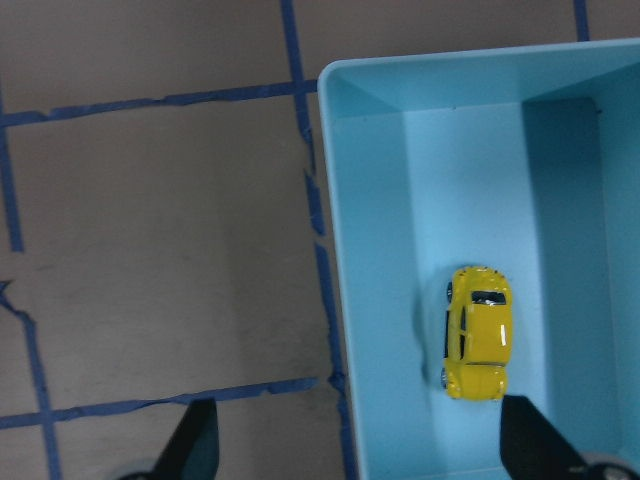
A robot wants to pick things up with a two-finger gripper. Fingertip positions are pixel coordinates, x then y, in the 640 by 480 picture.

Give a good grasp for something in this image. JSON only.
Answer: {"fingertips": [[425, 328], [517, 335]]}

